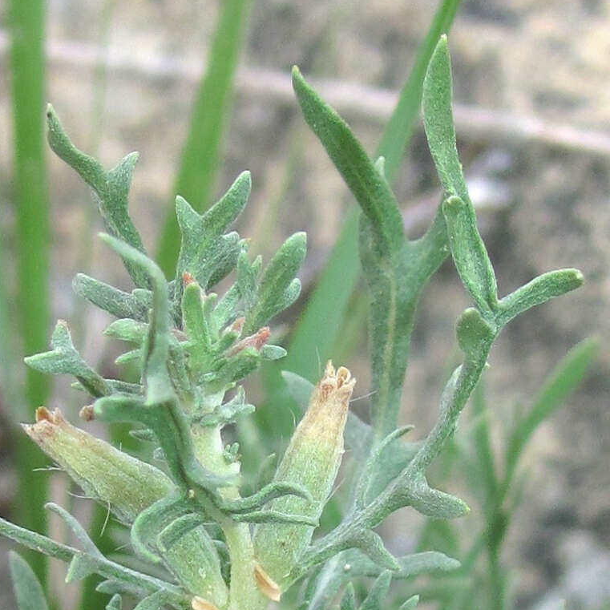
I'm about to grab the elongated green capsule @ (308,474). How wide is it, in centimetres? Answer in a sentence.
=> Side to side, the width of the elongated green capsule @ (308,474) is about 0.4 cm.
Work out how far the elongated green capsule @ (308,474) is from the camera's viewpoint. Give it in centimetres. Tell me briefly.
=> The elongated green capsule @ (308,474) sits 10.5 cm from the camera.
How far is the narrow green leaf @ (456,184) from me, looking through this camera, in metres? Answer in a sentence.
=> The camera is separated from the narrow green leaf @ (456,184) by 0.097 m.
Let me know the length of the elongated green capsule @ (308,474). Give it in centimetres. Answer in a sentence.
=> The longest measurement of the elongated green capsule @ (308,474) is around 1.5 cm.
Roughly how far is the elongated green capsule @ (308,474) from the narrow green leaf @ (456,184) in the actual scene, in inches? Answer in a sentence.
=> As the crow flies, the elongated green capsule @ (308,474) to the narrow green leaf @ (456,184) is 0.8 in.
